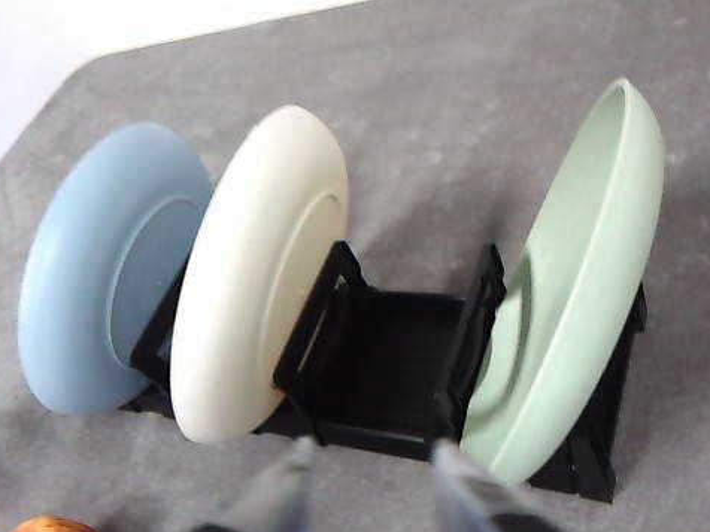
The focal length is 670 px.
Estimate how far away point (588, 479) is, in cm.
32.7
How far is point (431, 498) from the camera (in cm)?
38.1
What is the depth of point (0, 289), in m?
0.698
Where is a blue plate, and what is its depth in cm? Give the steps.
Pixel: (120, 222)
Edges: (58, 412), (153, 125)
Size in pixels = √((153 − 58)² + (412 − 125)²) = 302 px
Actual size ≈ 18.4 cm
Depth = focal length × actual size / size in pixels = 670 × 18.4 / 302 = 40.8 cm
